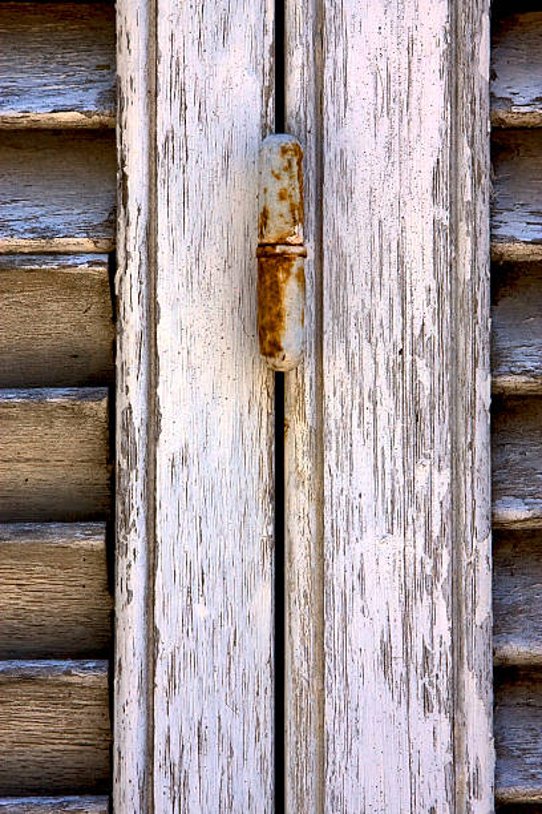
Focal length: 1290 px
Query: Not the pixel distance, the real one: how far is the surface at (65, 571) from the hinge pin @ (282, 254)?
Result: Approx. 14.8 cm.
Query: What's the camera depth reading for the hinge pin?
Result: Approx. 46.7 cm.
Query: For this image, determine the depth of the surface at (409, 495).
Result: Approx. 49.2 cm.
